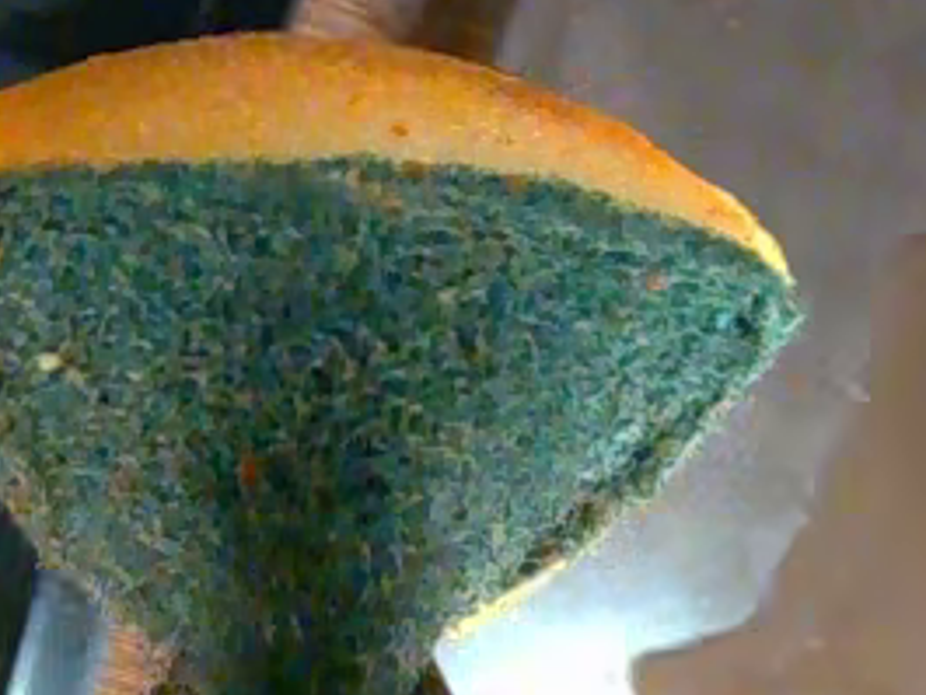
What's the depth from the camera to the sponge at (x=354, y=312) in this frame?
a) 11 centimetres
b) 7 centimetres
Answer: b)
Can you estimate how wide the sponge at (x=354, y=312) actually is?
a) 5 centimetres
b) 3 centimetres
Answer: a)
